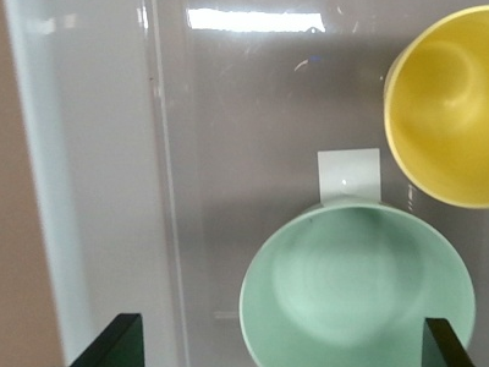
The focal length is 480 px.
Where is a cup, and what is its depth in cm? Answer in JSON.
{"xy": [487, 105], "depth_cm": 24.7}
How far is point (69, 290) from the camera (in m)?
0.197
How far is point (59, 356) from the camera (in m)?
0.308
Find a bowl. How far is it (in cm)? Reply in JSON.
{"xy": [353, 308], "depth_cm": 29.4}
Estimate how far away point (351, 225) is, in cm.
28.1
